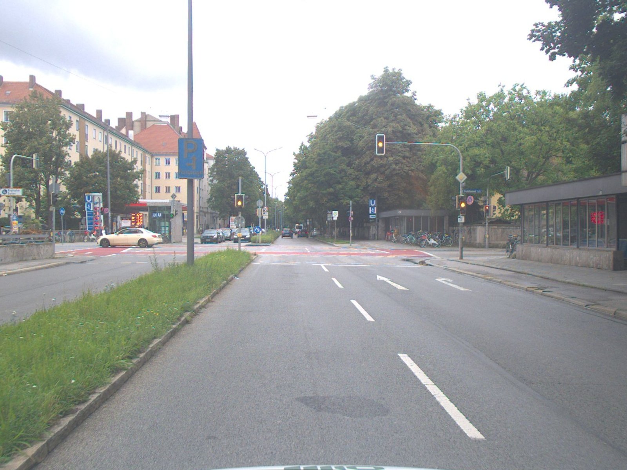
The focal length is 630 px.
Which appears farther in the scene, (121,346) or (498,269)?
(498,269)

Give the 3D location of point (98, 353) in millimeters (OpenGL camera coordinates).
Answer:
(-1968, -1035, -5773)

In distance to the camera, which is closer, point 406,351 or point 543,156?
point 406,351

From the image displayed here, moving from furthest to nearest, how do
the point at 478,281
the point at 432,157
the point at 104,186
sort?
the point at 104,186, the point at 432,157, the point at 478,281

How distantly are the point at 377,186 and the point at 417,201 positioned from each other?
20.7ft

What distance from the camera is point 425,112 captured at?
75.9 metres

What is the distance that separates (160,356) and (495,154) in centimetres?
4941

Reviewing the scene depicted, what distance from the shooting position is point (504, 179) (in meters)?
52.3

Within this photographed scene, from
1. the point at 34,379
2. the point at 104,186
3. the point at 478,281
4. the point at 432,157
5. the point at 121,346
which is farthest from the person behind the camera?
the point at 104,186

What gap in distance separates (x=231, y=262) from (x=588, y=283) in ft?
33.6

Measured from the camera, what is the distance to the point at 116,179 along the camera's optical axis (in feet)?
248

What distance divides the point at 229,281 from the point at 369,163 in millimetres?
58263

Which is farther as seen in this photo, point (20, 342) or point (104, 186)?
point (104, 186)

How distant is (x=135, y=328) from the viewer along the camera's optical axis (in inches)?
294

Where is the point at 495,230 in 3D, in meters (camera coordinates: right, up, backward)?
(14.82, 0.39, -51.83)

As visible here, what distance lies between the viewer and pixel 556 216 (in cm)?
2995

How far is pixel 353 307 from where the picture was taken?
12484 mm

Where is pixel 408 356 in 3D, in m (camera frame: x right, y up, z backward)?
(1.16, -1.41, -7.77)

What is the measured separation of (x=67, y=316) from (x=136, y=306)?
1566 mm

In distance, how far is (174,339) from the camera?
8.58m

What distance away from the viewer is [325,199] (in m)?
71.4

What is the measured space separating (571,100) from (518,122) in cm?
2568

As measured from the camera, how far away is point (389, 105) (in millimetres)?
72691
